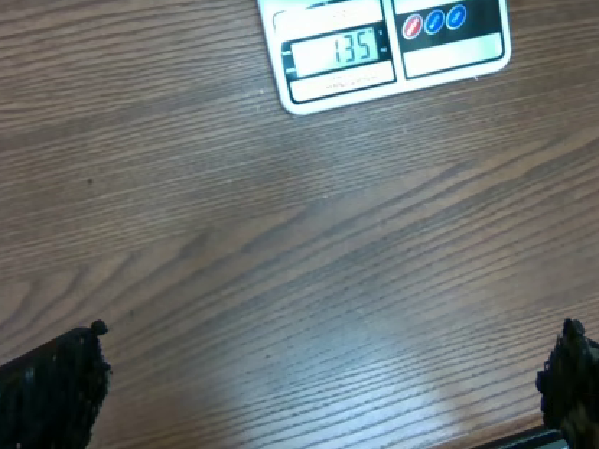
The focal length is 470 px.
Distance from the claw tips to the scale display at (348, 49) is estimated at 231 millimeters.
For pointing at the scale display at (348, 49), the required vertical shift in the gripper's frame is up.
